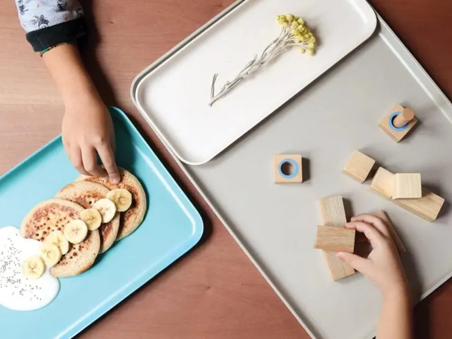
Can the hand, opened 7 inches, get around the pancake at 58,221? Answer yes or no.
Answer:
yes
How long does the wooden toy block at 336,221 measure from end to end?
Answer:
roughly 4.0 inches
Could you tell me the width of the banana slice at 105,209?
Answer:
roughly 1.1 inches
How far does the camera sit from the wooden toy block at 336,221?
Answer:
roughly 33.0 inches
